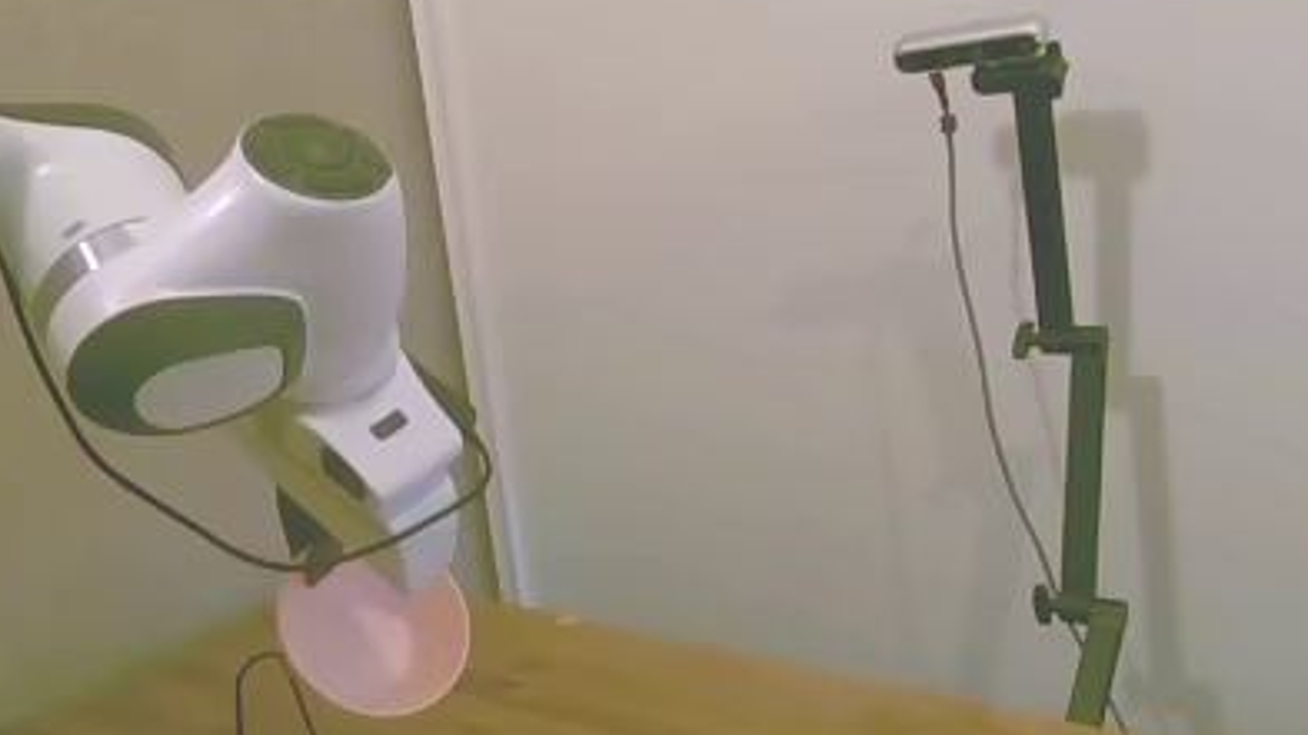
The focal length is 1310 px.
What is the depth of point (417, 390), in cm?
71.5
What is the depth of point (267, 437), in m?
0.71
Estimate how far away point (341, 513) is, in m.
0.75
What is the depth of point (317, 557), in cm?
82.5
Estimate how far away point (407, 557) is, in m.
0.72
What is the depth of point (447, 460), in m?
0.70
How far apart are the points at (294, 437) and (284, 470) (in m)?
0.09
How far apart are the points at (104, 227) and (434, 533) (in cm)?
24.0
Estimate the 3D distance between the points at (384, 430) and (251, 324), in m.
0.12
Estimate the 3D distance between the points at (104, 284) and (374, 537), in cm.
22.4
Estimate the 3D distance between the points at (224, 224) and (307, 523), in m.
0.27
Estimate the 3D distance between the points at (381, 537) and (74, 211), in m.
0.24
